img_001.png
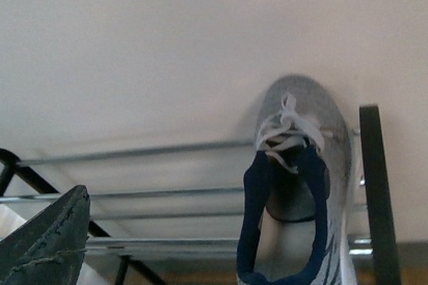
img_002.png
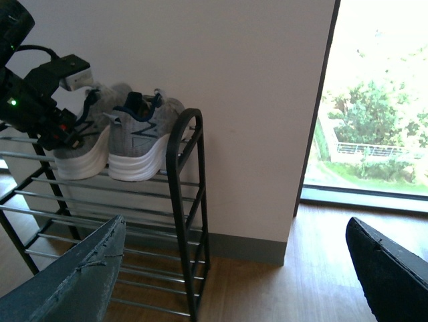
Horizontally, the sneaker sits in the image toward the left.
